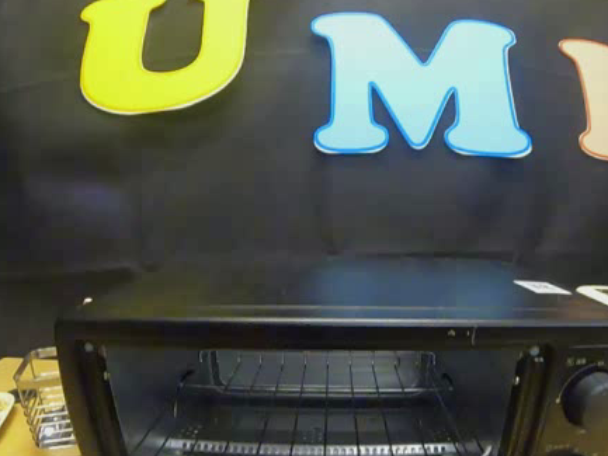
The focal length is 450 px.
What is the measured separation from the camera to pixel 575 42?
27.74 inches

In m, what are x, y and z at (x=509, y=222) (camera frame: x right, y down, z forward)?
(0.332, -0.023, 0.691)

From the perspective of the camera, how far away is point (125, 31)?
641 mm

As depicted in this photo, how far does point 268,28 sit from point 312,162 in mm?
273

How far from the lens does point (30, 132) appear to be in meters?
0.63

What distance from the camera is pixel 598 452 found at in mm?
182

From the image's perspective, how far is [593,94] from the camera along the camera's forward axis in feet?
2.31

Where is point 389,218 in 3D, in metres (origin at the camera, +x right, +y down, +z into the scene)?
(0.128, -0.019, 0.677)

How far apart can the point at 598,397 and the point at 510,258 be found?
0.56 m

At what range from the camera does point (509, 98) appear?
0.69 m

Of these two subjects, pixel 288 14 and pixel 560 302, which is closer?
pixel 560 302

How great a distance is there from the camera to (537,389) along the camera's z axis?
0.19m

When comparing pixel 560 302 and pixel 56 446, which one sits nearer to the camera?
pixel 560 302

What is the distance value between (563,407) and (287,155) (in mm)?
553

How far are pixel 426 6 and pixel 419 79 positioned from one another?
0.595 ft

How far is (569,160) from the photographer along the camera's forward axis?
70.0 centimetres

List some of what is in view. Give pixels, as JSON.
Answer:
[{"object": "wire basket", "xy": [42, 400]}, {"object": "black toaster oven", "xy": [334, 400]}, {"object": "wire rack", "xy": [301, 445]}]

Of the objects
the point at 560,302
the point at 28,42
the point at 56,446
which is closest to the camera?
the point at 560,302
